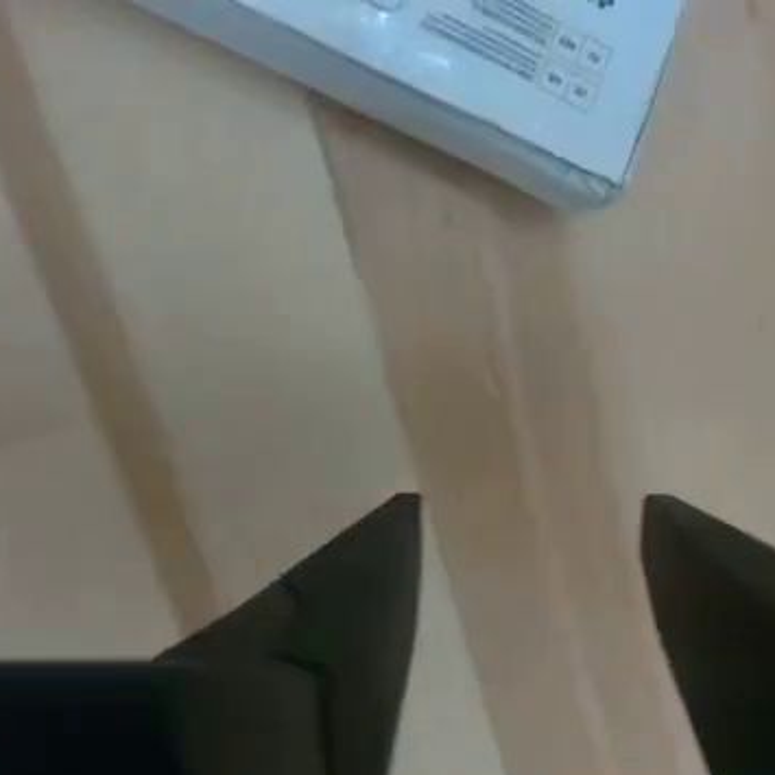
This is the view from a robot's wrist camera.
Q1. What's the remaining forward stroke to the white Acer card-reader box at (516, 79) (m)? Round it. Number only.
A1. 0.03

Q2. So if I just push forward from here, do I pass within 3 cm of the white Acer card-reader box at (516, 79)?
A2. Nope.

